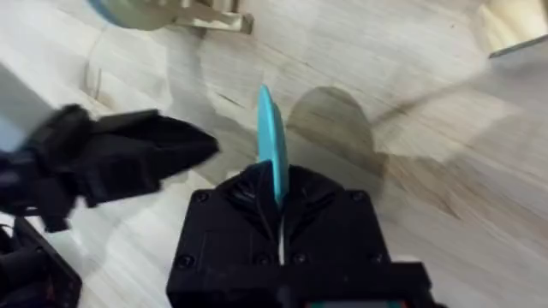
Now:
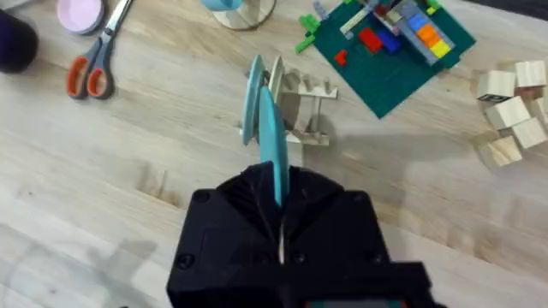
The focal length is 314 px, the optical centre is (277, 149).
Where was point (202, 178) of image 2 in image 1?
[129, 78]
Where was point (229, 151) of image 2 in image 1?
[151, 44]
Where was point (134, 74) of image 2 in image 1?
out of view
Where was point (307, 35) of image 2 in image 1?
out of view
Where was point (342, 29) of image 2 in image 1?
out of view
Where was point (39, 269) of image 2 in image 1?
hidden
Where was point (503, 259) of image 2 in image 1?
[486, 219]
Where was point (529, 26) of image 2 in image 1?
out of view
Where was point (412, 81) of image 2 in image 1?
out of view
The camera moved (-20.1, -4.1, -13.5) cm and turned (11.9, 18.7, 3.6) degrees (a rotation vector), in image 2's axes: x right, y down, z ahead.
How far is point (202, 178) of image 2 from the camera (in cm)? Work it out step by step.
Same point in image 1: (129, 78)
Lens distortion: small
With the camera's turn undone = (129, 78) rotated by (-11.9, -18.7, -3.6) degrees = (-22, 151)
Disparity in x = -22 − 202 = -224 px
Pixels from centre = -22 − 277 = -299 px
Depth = (focal length × move right − pixels from centre × move ahead) / disparity = (314 × (-20.1) − (-299) × (-13.5)) / (-224) = (-6311.4 − 4036.5) / (-224) = -10347.9 / (-224) = 46.2 cm
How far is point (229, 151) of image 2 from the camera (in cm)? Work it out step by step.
Same point in image 1: (151, 44)
Lens distortion: small
With the camera's turn undone = (151, 44) rotated by (-11.9, -18.7, -3.6) degrees = (13, 111)
Disparity in x = 13 − 229 = -216 px
Pixels from centre = 13 − 277 = -264 px
Depth = (focal length × move right − pixels from centre × move ahead) / disparity = (314 × (-20.1) − (-264) × (-13.5)) / (-216) = (-6311.4 − 3564) / (-216) = -9875.4 / (-216) = 45.7 cm
